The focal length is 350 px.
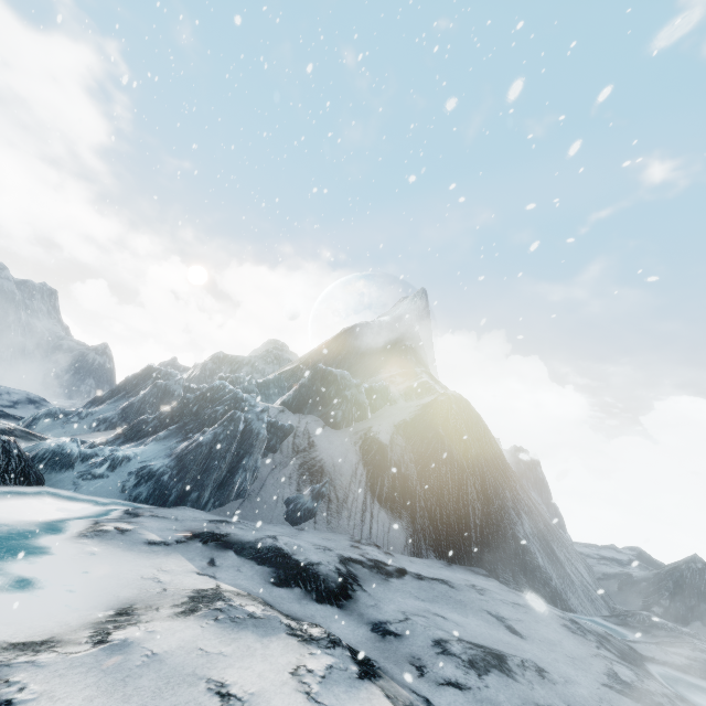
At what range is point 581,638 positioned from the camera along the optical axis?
32.1 ft

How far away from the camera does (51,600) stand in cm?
532

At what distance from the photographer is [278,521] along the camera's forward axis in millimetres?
14961

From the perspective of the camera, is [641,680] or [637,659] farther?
[637,659]

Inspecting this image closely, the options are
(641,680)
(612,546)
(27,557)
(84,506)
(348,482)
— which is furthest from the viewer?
(612,546)

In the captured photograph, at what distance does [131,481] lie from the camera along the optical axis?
1350 cm

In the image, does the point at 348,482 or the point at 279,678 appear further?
the point at 348,482

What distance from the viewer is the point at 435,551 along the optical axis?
54.0 ft

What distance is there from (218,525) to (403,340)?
35615mm

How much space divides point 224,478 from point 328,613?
993cm

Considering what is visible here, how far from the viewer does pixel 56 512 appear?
33.8 feet

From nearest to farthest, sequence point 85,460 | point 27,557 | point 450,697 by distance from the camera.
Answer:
point 450,697 < point 27,557 < point 85,460

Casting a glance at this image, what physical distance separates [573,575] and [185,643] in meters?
21.1

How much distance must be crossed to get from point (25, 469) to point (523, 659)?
48.1ft

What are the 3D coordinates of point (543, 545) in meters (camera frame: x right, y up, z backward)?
(10.09, -10.21, -18.72)

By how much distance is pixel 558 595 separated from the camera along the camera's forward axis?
52.1 feet

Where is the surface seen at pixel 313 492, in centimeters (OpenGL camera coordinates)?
(-184, -655, -1658)

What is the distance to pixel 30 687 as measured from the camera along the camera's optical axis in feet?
10.8

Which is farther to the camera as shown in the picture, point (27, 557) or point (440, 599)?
point (440, 599)

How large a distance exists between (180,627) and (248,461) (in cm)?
1240

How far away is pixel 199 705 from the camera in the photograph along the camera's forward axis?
11.2 ft

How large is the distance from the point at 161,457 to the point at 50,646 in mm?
12281

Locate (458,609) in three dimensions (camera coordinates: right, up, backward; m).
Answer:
(3.03, -7.37, -10.15)
